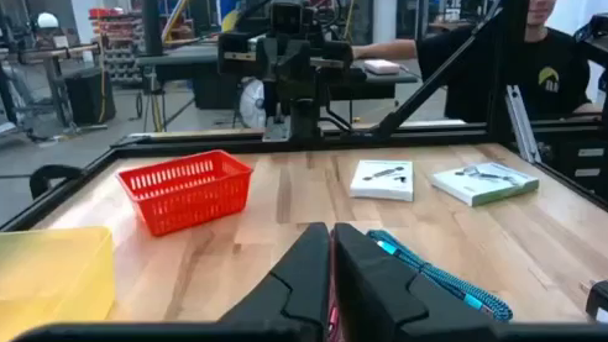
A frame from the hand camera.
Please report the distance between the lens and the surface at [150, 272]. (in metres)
Looks like 0.44 metres.
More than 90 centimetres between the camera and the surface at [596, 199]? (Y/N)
N
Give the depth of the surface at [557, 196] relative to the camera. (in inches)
The depth is 22 inches.
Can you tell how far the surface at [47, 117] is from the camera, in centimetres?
366 centimetres.
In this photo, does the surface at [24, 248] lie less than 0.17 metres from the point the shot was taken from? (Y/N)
N
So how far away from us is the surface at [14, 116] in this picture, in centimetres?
It's 339 centimetres away.
